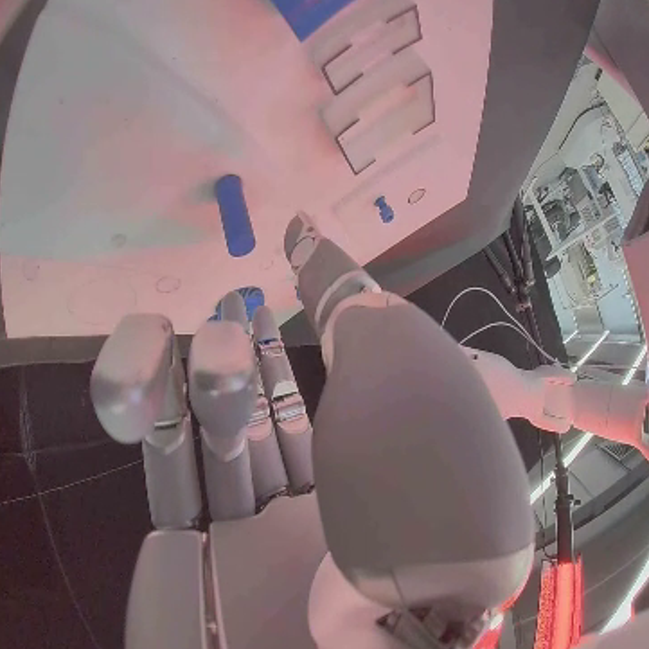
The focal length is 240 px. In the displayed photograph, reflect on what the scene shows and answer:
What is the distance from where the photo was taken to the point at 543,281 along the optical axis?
0.97m

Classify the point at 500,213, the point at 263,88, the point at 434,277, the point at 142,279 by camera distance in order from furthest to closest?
the point at 434,277, the point at 500,213, the point at 142,279, the point at 263,88

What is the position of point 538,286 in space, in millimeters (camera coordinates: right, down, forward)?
(1104, -182, 961)

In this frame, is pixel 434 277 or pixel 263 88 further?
pixel 434 277

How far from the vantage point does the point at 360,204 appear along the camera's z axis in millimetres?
227

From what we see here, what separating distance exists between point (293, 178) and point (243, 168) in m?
0.04

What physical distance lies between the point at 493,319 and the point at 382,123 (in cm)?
74.0

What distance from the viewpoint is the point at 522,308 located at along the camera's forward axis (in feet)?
1.97

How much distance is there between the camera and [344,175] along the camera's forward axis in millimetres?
187

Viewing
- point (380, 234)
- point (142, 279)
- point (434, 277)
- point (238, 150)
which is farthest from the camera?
point (434, 277)

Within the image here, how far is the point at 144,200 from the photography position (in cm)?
12.2

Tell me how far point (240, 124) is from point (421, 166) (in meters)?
0.17

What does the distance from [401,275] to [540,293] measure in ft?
3.41

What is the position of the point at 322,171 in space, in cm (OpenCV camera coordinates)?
(-0.2, -9.5, 17.5)

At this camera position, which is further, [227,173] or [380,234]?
[380,234]

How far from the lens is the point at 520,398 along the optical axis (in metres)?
0.36

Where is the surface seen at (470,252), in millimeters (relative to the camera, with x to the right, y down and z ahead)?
(412, -171, 611)

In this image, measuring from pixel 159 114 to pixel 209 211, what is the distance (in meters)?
0.07

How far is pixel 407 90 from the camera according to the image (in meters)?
0.12

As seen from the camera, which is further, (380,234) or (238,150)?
(380,234)

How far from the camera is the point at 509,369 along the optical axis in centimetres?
35.8

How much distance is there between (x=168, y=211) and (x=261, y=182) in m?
0.07

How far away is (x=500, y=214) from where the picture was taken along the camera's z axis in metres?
0.44
